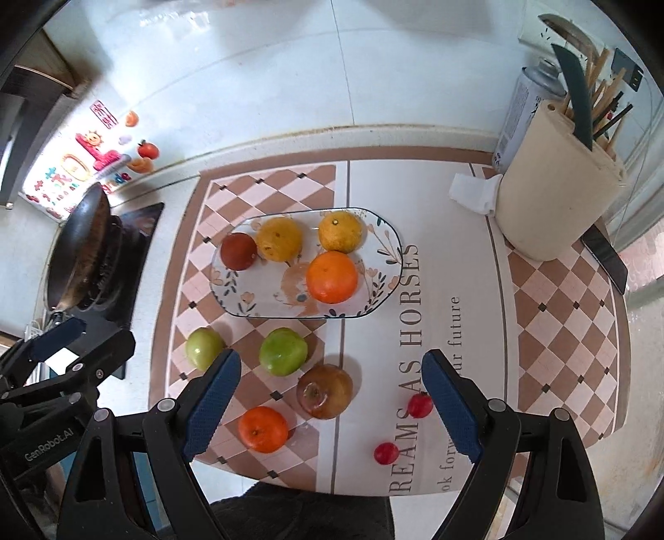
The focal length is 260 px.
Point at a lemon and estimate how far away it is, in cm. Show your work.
Position in the image: (340, 229)
Opposite edges: (319, 228), (362, 234)
Span in pixels = sqrt((362 - 319)^2 + (234 - 228)^2) = 43 px
Physical span ≈ 5.4 cm
Distance from the camera = focal length * physical span / span in pixels = 260 * 5.4 / 43 = 32.7 cm
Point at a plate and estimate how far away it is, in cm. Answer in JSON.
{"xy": [270, 289], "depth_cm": 35.5}
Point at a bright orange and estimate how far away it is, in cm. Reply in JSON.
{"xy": [261, 426], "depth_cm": 26.0}
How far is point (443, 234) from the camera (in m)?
0.34
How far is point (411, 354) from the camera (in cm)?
30.1
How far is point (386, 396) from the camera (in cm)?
28.9
